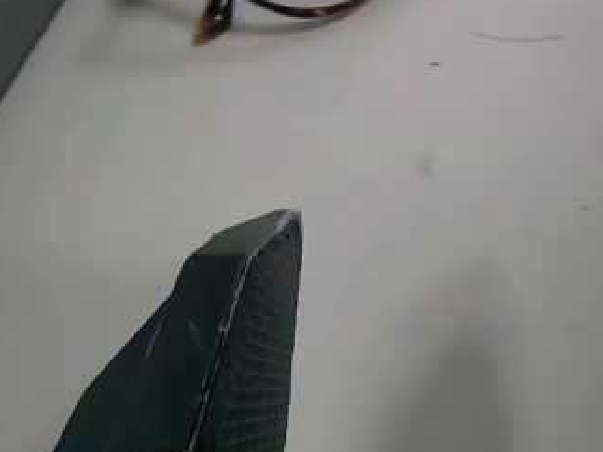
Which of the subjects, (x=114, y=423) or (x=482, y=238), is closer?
(x=114, y=423)

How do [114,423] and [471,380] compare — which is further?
[471,380]

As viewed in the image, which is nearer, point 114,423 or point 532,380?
point 114,423

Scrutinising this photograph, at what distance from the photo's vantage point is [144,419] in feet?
0.22

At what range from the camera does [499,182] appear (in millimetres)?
141

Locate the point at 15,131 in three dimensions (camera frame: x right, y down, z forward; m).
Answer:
(-0.062, -0.021, 0.168)

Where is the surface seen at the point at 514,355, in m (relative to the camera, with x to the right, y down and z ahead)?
(0.037, 0.023, 0.128)

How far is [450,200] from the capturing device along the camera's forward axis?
142 mm

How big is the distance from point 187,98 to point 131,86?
14 mm

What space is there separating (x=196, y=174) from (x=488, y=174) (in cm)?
5.9

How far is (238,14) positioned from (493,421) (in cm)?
10.4

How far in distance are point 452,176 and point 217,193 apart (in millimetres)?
47

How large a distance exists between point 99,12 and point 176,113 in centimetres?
3.5

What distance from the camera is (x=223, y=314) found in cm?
7.5

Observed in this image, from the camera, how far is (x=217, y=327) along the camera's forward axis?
73mm

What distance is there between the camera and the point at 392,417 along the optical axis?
128 mm

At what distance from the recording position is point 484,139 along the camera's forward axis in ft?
0.48

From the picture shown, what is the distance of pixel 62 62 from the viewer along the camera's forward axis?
0.567 feet

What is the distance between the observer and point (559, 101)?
0.477 ft

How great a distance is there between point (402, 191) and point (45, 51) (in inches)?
3.55

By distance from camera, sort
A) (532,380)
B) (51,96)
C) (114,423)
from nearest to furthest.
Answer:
1. (114,423)
2. (532,380)
3. (51,96)

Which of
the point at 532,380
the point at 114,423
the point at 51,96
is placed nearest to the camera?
the point at 114,423

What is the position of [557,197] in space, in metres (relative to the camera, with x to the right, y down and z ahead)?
(0.049, -0.005, 0.138)
